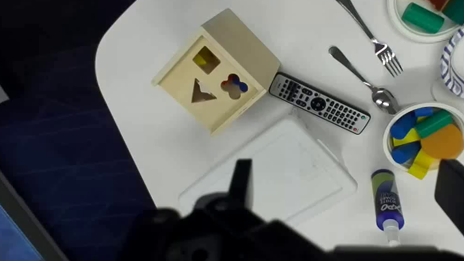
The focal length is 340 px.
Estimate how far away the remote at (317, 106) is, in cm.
69.4
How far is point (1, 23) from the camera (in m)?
1.535
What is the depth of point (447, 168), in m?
0.151
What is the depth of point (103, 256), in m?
2.347
